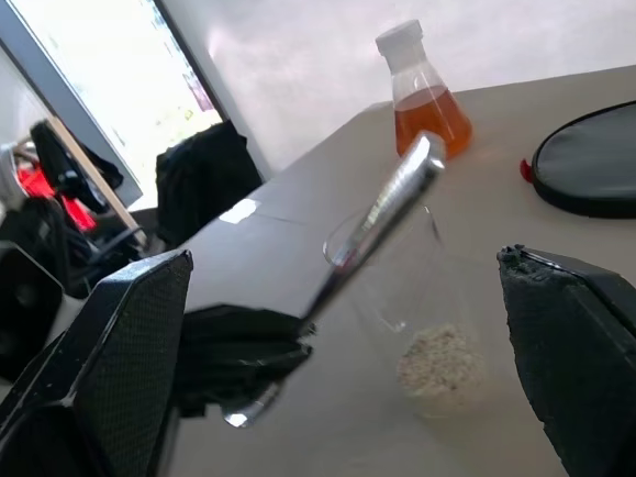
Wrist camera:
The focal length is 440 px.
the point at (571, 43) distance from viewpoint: 764 millimetres.
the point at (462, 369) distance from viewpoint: 296 millimetres.
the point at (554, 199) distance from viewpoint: 392 millimetres.
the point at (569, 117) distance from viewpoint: 514 millimetres.
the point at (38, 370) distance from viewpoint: 60 millimetres.
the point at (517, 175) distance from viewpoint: 466 millimetres.
